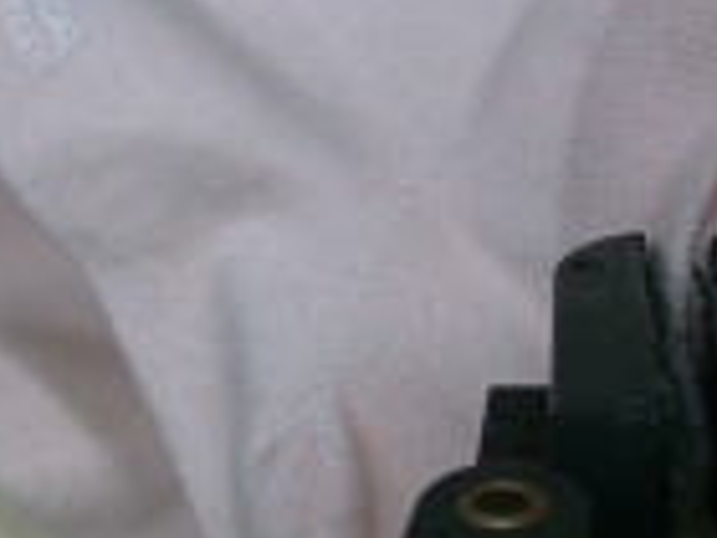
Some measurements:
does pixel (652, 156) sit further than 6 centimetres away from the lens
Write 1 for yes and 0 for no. 1
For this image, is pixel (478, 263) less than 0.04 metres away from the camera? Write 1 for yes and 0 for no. 0
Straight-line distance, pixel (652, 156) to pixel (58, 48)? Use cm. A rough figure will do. 7 centimetres
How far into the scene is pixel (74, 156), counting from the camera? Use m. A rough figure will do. 0.12 metres
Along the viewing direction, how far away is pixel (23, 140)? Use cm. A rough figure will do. 12 centimetres
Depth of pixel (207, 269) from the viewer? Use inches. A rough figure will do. 5 inches
